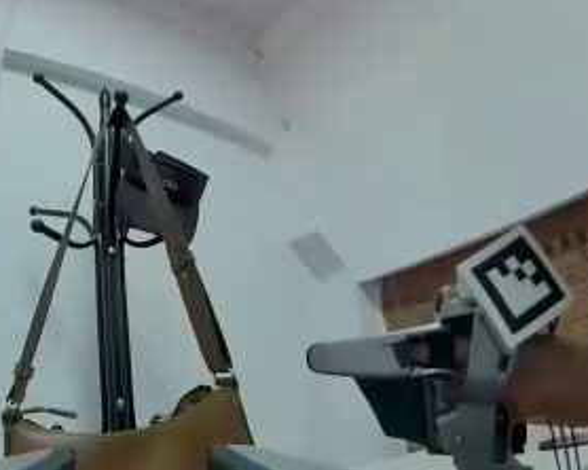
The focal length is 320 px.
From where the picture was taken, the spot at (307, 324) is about 1.37 m away.
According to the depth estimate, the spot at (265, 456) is 0.08 m from the camera.
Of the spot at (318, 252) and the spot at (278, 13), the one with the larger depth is the spot at (278, 13).
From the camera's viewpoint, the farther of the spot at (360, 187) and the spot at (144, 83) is the spot at (360, 187).
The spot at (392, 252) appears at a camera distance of 1.50 m.
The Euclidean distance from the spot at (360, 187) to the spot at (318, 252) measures 0.39 m.
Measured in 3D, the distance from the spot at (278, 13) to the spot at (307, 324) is 2.02 m.
